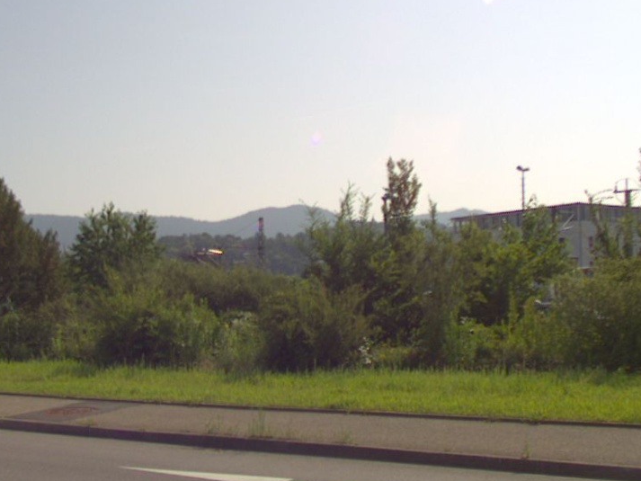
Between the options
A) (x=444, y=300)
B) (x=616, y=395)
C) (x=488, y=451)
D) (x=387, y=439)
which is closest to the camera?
(x=488, y=451)

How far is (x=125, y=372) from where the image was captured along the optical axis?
18.1 m

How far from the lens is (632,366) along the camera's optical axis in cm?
1542

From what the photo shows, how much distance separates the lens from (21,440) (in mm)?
11688

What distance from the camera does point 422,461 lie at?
9.55m

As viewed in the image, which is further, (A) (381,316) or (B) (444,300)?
(A) (381,316)

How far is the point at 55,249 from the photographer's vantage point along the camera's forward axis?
24236mm

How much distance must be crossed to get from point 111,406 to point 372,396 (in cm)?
416

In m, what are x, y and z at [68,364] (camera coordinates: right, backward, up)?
(-5.88, -20.22, -2.79)

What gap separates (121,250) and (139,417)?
37.5m

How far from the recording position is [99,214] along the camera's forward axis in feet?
164

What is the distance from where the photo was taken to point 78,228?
49588mm

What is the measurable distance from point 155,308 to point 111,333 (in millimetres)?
1175

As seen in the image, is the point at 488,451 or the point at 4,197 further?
the point at 4,197

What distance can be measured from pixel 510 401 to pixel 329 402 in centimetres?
243

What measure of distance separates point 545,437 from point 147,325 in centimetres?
1088

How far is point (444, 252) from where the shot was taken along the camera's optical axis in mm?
17739

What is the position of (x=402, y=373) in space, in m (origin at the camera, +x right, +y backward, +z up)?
(1.31, -15.08, -2.15)

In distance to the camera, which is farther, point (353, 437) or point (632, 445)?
point (353, 437)

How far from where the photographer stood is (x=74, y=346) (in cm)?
2247

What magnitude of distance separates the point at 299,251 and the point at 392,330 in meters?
2.71

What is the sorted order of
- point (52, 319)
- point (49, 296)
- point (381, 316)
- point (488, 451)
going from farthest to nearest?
point (49, 296) > point (52, 319) > point (381, 316) > point (488, 451)

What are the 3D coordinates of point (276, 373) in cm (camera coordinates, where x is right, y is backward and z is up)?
(-83, -1650, -239)
